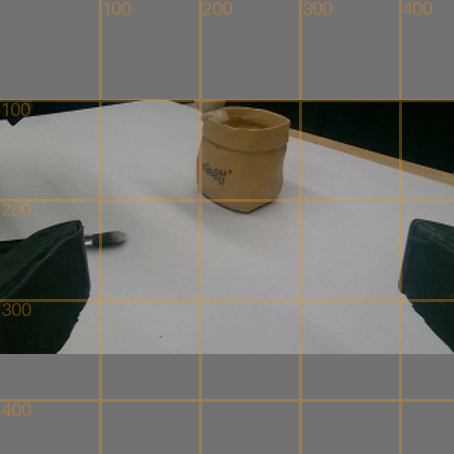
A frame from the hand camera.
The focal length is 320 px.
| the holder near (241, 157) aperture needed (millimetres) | 76 |
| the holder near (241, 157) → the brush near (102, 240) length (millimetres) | 129 |
